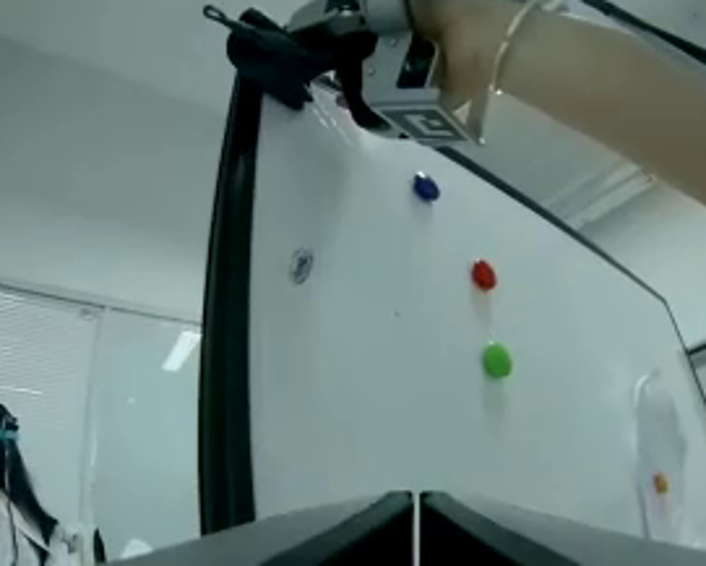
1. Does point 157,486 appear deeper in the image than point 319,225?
Yes
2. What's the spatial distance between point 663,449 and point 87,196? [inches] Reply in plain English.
Roughly 102 inches.
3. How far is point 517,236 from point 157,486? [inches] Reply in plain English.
My estimate is 76 inches.
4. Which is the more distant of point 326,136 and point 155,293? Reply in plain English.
Point 155,293 is further.
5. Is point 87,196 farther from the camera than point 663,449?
Yes
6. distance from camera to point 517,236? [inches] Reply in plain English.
I'd say 17 inches.
